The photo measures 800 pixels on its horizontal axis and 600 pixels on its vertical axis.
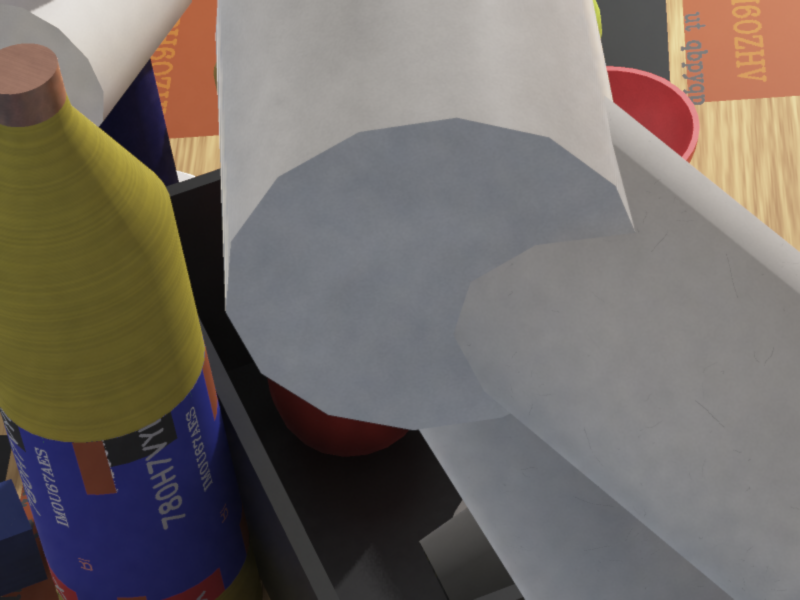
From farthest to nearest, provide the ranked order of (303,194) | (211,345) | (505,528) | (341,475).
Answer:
1. (341,475)
2. (211,345)
3. (505,528)
4. (303,194)

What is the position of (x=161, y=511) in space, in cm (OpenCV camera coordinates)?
(-9.8, 8.7, 114.3)

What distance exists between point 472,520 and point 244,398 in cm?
22.1

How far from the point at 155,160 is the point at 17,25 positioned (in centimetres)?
11.8

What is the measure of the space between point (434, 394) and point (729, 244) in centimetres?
8.6

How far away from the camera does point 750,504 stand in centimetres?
67.3

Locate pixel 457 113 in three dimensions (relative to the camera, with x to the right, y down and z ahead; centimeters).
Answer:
(1.4, -4.4, 65.2)

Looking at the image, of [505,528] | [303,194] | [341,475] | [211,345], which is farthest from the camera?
[341,475]

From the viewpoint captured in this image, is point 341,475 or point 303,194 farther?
point 341,475

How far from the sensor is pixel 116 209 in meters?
1.06

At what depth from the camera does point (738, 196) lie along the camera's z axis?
1.40 metres

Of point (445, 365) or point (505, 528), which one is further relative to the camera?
point (505, 528)

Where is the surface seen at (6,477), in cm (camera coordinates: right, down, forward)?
(-18.7, 8.4, 131.8)

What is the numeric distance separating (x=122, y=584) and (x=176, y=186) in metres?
0.20

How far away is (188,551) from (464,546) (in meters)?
0.12

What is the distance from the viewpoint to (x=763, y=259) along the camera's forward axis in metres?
0.69

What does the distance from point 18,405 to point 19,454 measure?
3.8 centimetres

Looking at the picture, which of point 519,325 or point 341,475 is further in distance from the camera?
point 341,475

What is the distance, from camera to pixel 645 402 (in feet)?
2.22

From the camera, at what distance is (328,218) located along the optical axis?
0.67 metres

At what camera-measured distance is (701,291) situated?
676 millimetres

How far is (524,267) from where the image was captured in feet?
2.24

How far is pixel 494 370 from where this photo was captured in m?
0.70
